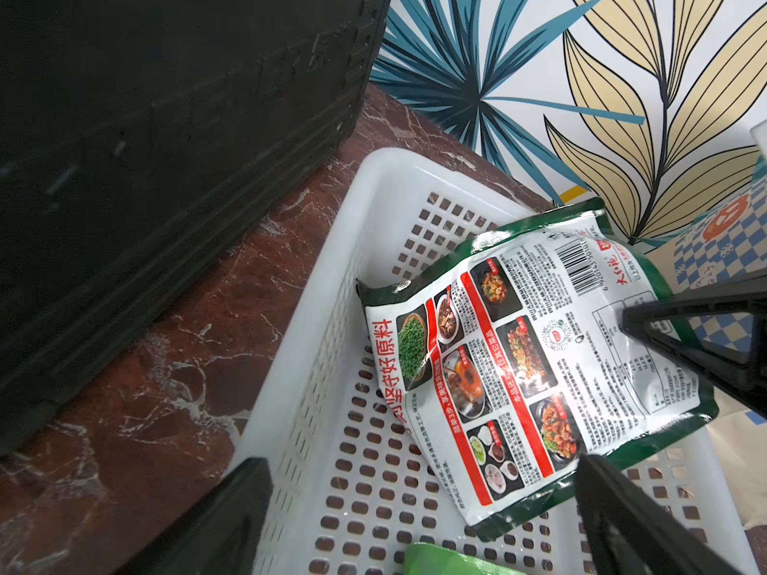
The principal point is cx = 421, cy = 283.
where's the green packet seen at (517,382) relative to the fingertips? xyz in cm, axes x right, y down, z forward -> 6.1, 0.8, 11.2
